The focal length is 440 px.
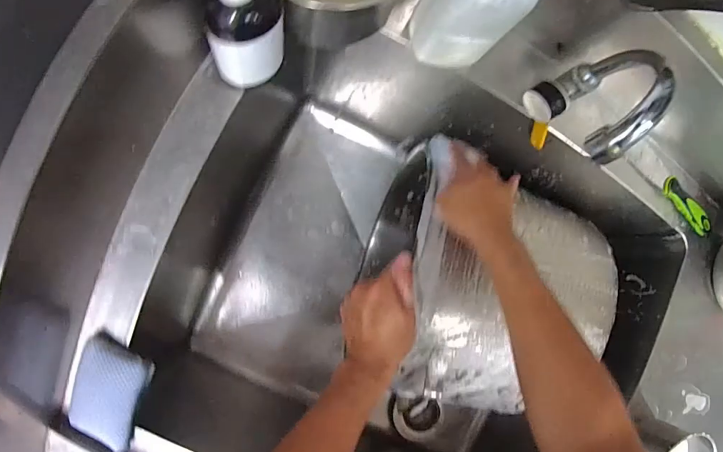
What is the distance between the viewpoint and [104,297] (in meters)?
0.400

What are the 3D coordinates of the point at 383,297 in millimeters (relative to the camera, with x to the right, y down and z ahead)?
(22, 70, 429)

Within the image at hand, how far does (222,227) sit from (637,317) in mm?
696

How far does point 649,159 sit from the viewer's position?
0.506m

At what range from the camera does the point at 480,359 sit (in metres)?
0.486

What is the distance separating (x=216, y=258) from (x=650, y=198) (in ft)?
2.299

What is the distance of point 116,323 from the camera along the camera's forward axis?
40.3 centimetres

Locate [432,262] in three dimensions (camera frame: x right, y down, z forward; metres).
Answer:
(0.076, 0.038, 0.466)

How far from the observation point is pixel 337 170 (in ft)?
2.687

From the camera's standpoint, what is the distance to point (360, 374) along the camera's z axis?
40.8cm

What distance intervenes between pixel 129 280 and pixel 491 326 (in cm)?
40.0

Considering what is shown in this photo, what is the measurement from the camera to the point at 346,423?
381mm

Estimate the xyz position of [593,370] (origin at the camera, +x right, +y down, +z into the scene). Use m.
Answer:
(0.197, 0.118, 0.320)

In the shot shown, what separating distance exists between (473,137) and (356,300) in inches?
12.48

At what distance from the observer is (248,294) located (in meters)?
0.781

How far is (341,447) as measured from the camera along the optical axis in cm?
36.3

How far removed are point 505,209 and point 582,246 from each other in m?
0.173

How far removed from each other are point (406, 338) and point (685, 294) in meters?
0.436
